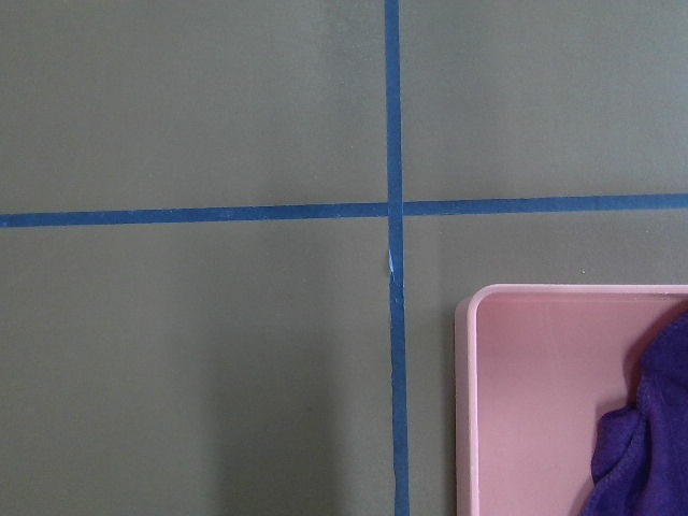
Q: What depth would a depth sensor at the camera report for the spot at column 57, row 74 (cm)?
A: 37.1 cm
Q: For this image, determine the depth of the spot at column 357, row 352. (in cm)
A: 34.7 cm
Q: If I'm looking through this camera, how far away is the spot at column 383, row 281 (cm)?
A: 34.8 cm
Q: How far is the spot at column 576, row 127 from where the picture was taken (cm)?
A: 34.4 cm
Q: Any idea how far the spot at column 610, row 323 is from the spot at column 167, row 23 (cm)?
A: 38.0 cm
Q: Tell me the distance from the camera to the spot at column 610, row 323. (in cm)
A: 33.6 cm
Q: In this picture, how far from the camera is the spot at column 167, row 23 (cm)?
A: 36.7 cm
